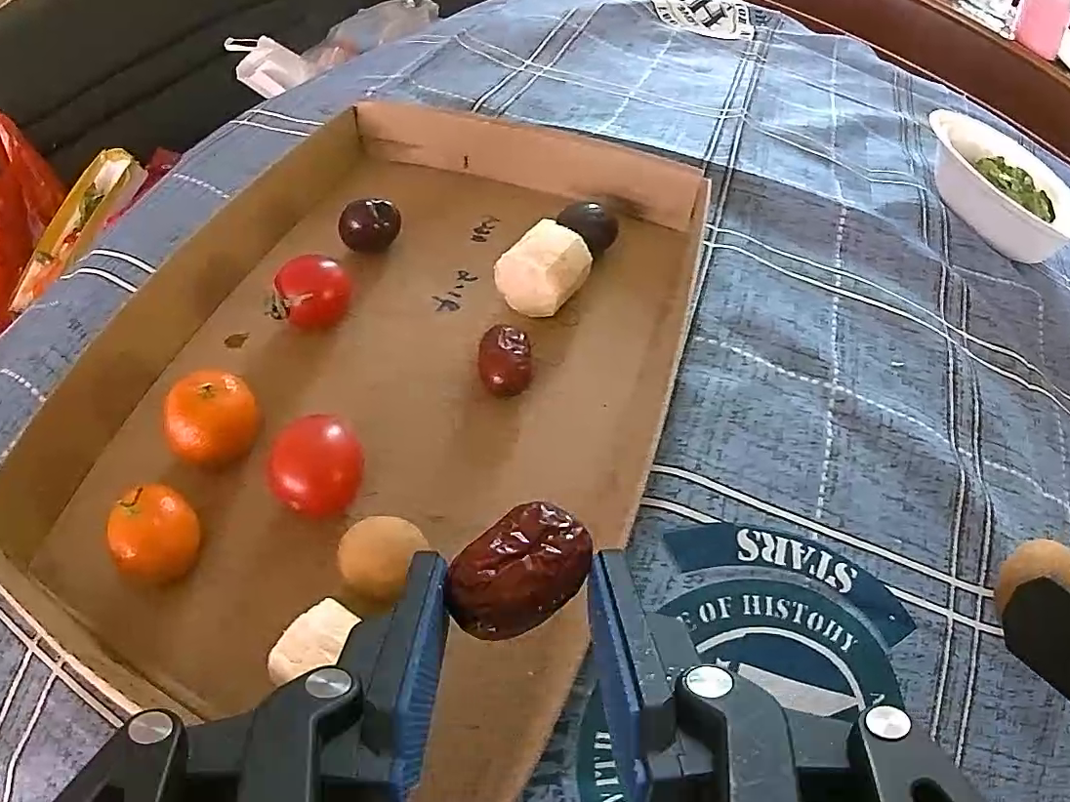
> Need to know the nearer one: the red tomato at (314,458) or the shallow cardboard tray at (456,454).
the red tomato
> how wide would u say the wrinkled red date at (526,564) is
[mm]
~21 mm
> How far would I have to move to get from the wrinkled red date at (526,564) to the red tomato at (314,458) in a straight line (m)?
~0.097 m
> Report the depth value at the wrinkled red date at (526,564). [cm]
~11.3 cm
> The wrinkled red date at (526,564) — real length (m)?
~0.032 m
